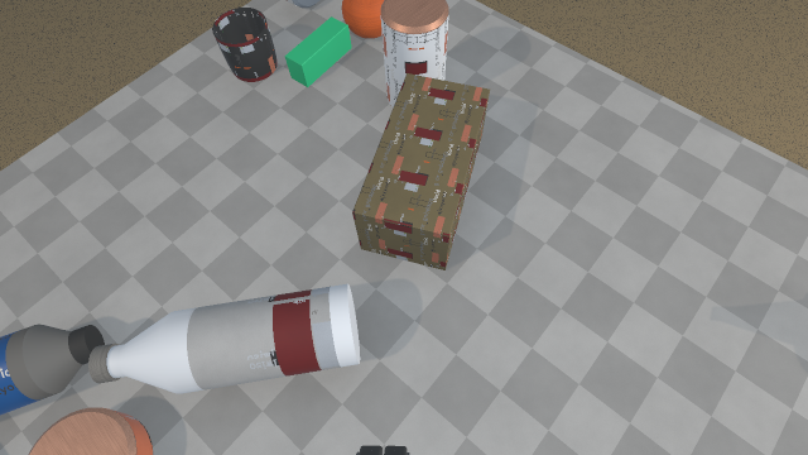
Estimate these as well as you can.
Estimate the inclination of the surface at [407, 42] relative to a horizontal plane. 90 degrees
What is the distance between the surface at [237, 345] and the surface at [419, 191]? 193 mm
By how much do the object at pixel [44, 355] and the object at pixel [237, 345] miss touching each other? 5 mm
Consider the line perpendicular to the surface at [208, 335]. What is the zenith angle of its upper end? 3 degrees
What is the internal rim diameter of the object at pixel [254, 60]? 58 mm
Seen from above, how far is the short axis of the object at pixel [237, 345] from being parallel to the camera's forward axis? 9 degrees
